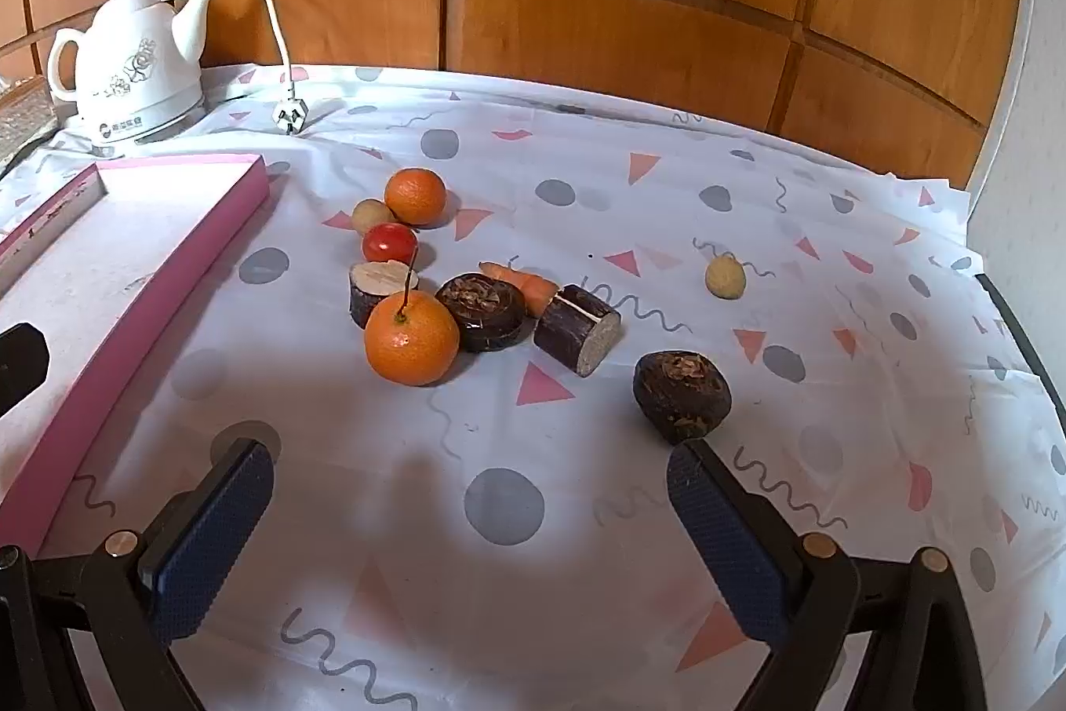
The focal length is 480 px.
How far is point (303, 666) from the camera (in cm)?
11.3
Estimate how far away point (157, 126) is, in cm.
41.3
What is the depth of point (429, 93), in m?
0.484
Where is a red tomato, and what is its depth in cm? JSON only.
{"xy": [390, 242], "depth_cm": 25.8}
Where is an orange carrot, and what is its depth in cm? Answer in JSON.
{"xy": [519, 282], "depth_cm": 24.9}
